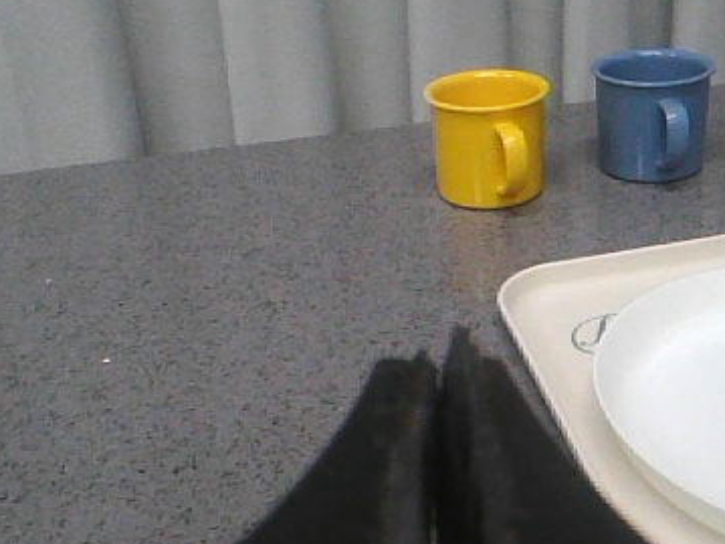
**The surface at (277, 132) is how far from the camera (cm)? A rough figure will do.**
Maybe 78 cm.

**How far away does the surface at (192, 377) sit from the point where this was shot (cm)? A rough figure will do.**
Somewhere near 48 cm.

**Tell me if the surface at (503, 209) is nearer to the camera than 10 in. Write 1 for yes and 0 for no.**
0

